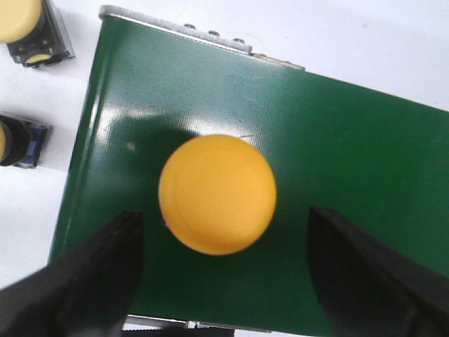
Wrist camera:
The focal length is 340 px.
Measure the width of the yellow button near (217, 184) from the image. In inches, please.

1.8 inches

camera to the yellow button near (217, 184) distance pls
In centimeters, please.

12.8 centimeters

